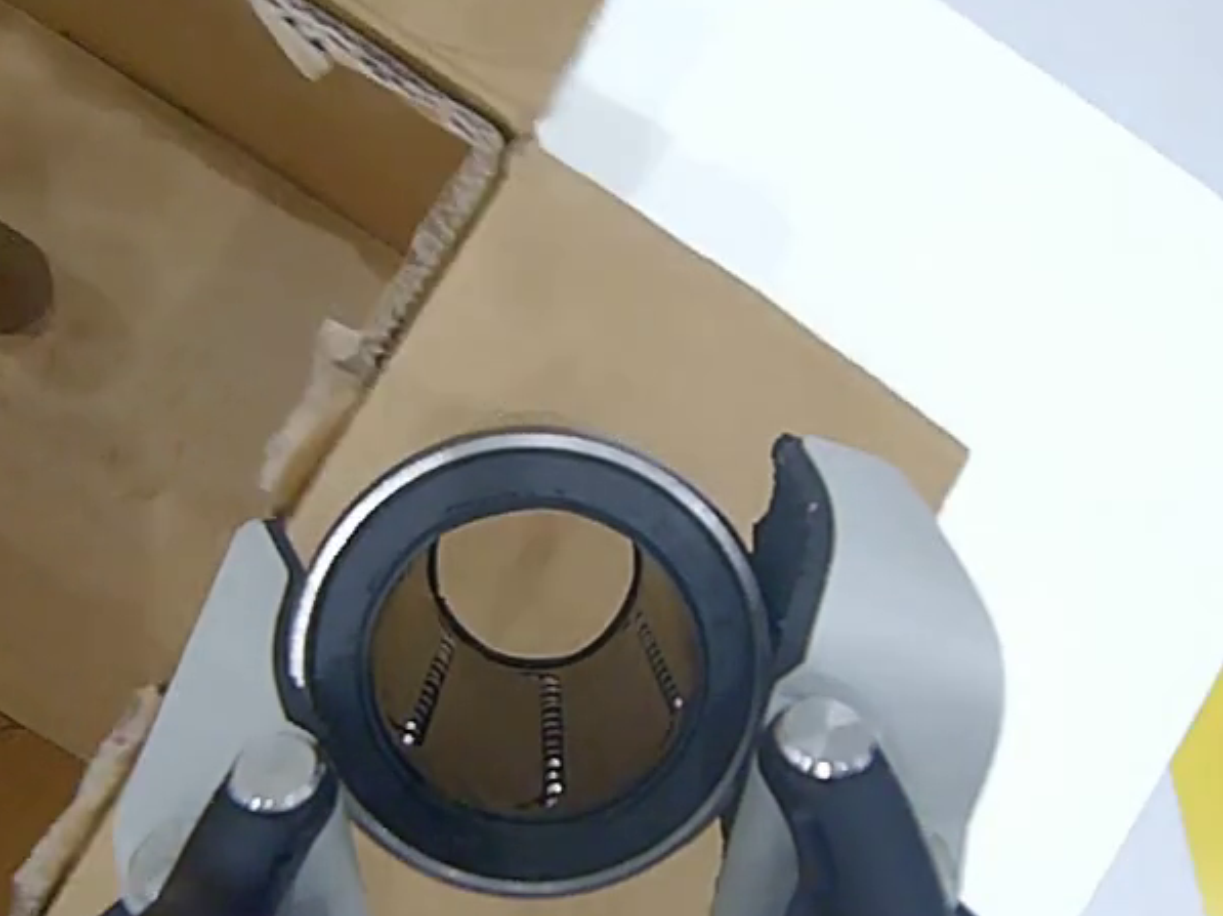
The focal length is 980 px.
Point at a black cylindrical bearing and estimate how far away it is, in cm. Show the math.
Position in the image: (564, 771)
Edge pixels: (412, 460), (661, 858)
Span in the image = sqrt((661 - 412)**2 + (858 - 460)**2) = 469 px
Real span ~ 4.9 cm
Depth = focal length * real span / span in the image = 980 * 4.9 / 469 = 10.2 cm
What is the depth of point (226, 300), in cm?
34.7
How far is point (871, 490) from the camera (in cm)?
10.6
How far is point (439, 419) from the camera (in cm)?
20.6
